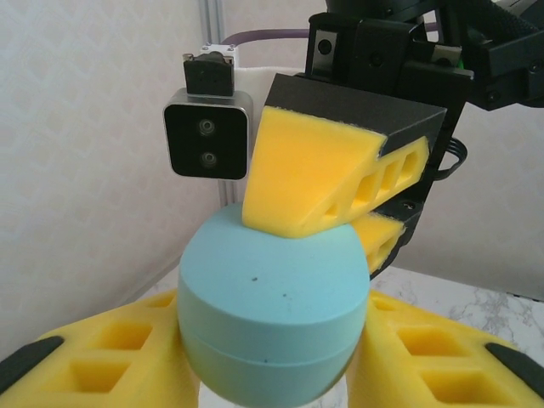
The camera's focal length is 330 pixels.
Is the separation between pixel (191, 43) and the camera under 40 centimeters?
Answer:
no
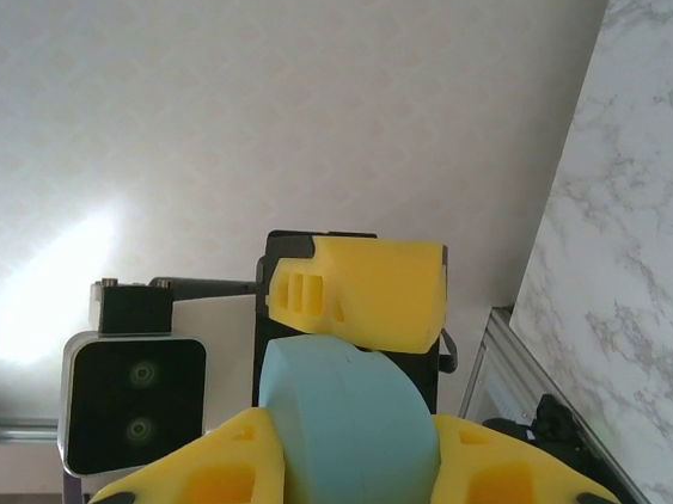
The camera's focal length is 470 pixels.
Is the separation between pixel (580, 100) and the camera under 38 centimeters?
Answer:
no
